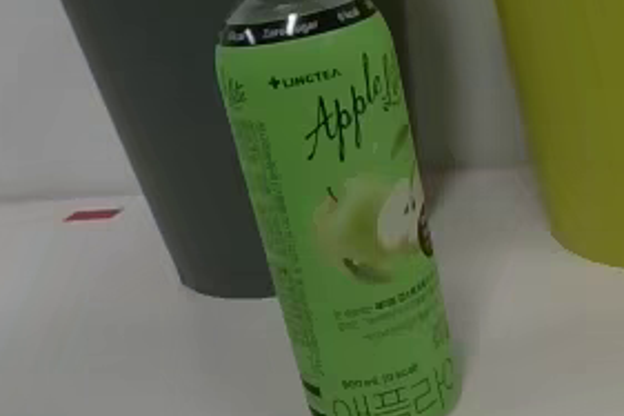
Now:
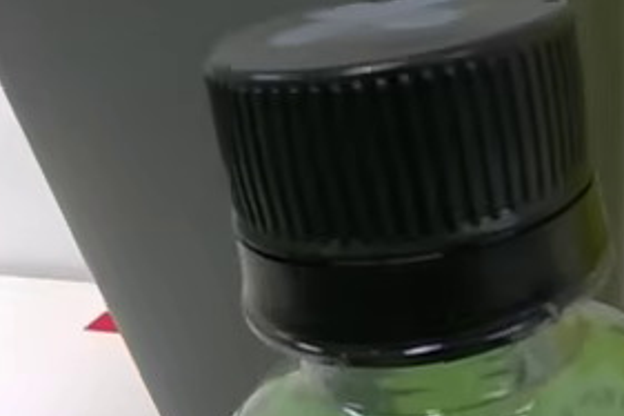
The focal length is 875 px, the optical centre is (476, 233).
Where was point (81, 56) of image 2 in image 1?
out of view
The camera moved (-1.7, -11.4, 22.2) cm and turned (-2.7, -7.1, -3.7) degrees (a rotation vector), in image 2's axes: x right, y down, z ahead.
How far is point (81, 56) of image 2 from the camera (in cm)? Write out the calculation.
In image 1: out of view, so can't triangulate
Depth by eye ≈ 19.5 cm
